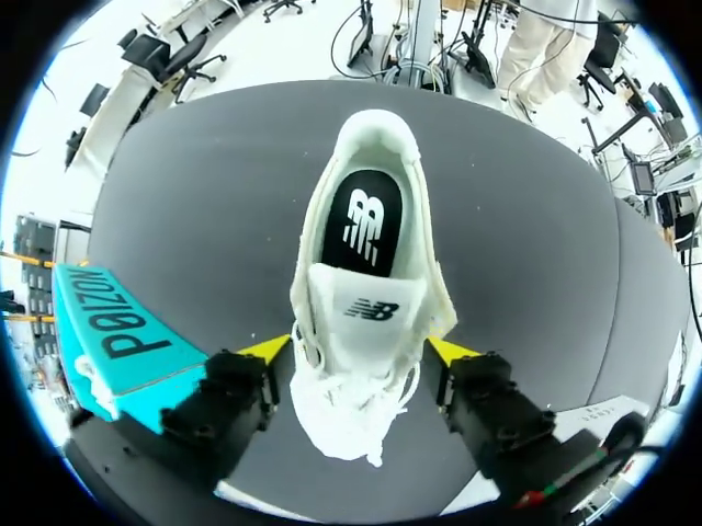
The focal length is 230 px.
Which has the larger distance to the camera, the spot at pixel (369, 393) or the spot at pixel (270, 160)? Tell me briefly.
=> The spot at pixel (270, 160) is more distant.
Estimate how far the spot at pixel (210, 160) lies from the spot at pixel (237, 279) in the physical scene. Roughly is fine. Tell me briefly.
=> approx 186 millimetres
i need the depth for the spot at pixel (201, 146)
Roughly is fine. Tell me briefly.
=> 273 millimetres or so.
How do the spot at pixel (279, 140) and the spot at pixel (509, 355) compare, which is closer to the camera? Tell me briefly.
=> That's the spot at pixel (509, 355).
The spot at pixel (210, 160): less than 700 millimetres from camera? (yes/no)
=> yes
